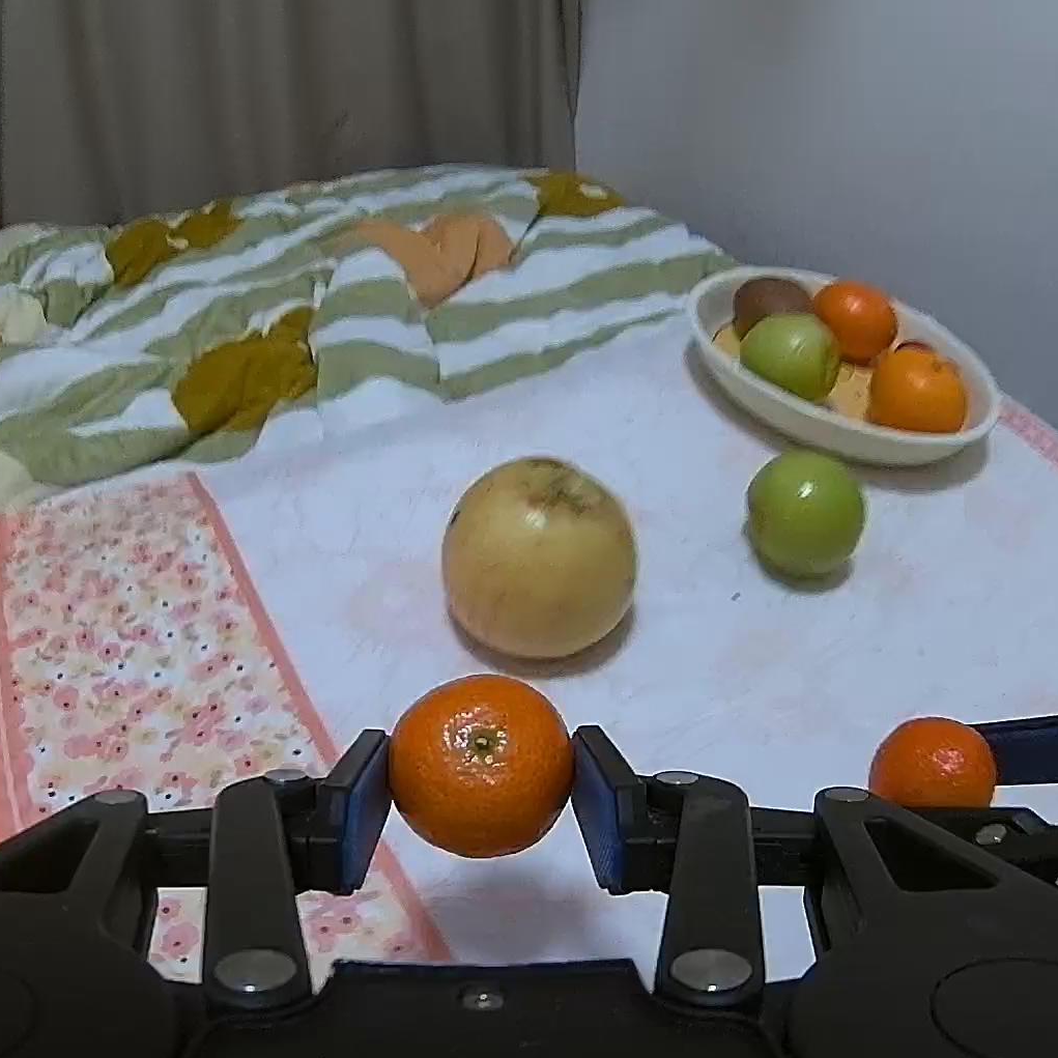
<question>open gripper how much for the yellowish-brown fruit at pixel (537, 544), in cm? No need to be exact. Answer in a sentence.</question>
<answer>The width of the yellowish-brown fruit at pixel (537, 544) is 7 centimetres.</answer>
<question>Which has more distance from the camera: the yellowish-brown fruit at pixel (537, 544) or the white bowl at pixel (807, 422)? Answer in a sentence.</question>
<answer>Of the two, the white bowl at pixel (807, 422) and the yellowish-brown fruit at pixel (537, 544), the farther is the white bowl.</answer>
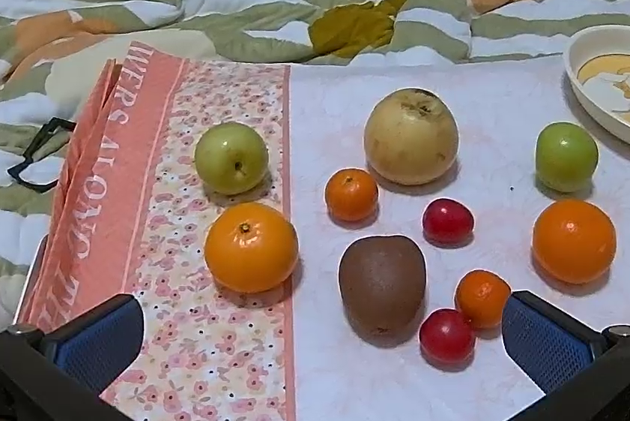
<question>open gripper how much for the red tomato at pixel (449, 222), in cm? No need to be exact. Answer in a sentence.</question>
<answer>The width of the red tomato at pixel (449, 222) is 3 centimetres.</answer>
